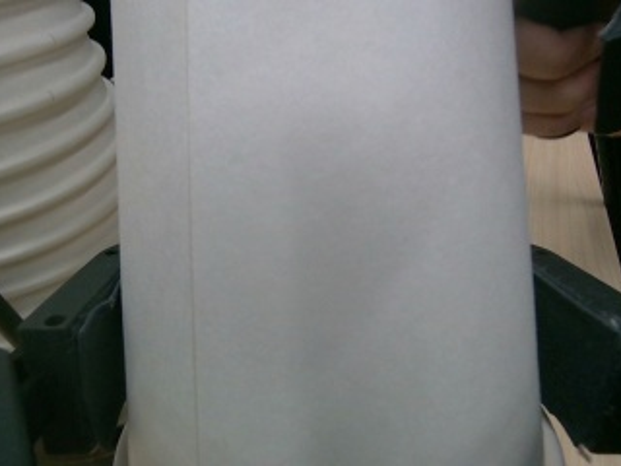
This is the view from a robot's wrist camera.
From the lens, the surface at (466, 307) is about 2.4 inches away.
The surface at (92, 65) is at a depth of 4.6 inches.
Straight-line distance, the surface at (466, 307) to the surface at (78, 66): 4.5 inches.
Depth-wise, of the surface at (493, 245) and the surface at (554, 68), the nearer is the surface at (493, 245).
